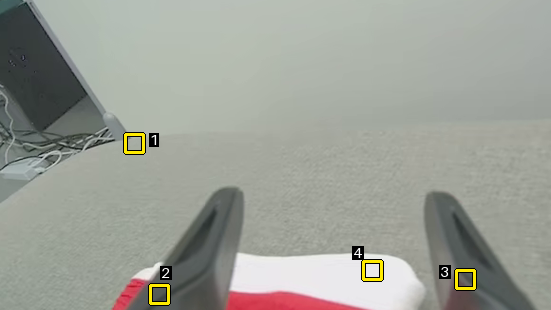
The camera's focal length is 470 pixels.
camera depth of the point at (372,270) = 18.8 cm
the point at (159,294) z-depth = 7.9 cm
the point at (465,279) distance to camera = 7.6 cm
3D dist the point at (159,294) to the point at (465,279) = 5.2 cm
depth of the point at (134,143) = 56.3 cm
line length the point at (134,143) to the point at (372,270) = 43.0 cm
